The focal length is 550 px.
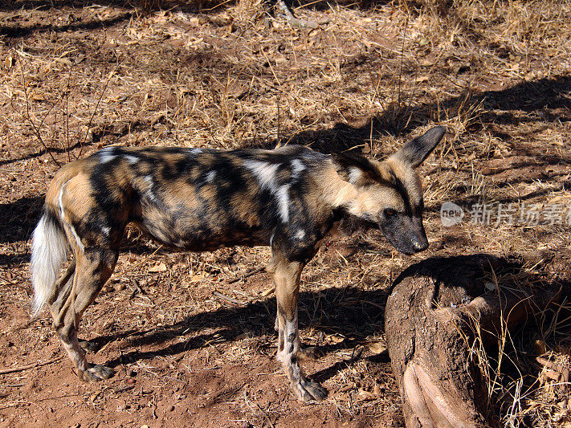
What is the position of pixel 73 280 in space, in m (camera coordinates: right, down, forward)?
(-1.18, 0.37, 3.08)

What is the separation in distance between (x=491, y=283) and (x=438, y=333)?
0.53 metres

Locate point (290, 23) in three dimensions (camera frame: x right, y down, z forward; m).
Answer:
(0.05, -2.14, 6.17)

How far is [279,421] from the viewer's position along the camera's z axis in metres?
2.88

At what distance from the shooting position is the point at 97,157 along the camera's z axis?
9.41 ft

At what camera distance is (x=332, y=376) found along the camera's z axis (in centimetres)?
318

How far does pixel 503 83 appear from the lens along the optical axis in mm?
5784

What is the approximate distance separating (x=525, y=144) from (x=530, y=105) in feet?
2.38

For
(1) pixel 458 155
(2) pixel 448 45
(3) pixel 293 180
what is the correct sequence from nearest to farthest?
1. (3) pixel 293 180
2. (1) pixel 458 155
3. (2) pixel 448 45

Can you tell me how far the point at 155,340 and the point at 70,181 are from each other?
1.17 metres

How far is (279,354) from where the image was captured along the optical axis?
322cm

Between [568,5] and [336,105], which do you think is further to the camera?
[568,5]

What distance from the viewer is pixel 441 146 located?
16.1 ft

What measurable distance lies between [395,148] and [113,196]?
289 centimetres

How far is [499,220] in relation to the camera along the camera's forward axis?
14.2 ft

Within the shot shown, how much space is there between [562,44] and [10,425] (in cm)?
650

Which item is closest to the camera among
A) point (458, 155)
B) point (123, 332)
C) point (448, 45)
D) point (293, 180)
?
point (293, 180)

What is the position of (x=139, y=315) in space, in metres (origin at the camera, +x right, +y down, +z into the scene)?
(-0.95, 0.66, 3.59)

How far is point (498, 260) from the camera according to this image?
3096 mm

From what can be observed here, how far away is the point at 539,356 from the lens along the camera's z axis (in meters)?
3.10

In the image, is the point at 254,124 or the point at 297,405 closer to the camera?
the point at 297,405

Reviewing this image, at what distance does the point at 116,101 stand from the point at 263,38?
180cm
